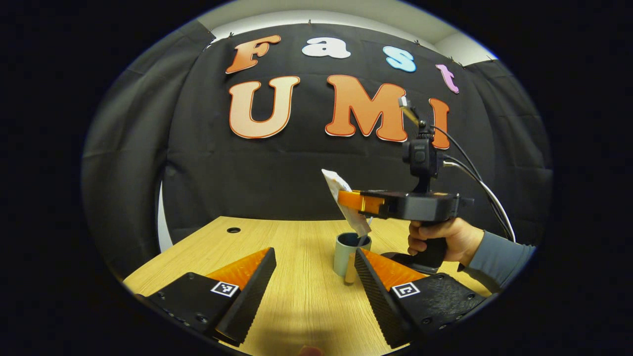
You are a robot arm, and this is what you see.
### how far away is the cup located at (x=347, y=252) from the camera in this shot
30.3 centimeters

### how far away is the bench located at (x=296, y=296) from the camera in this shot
23.9 centimeters

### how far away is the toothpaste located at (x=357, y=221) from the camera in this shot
26.4 centimeters

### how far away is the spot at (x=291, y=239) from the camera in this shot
52.0 centimeters

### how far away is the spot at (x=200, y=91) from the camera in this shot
50.9 centimeters

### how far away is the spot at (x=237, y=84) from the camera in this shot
54.2 centimeters

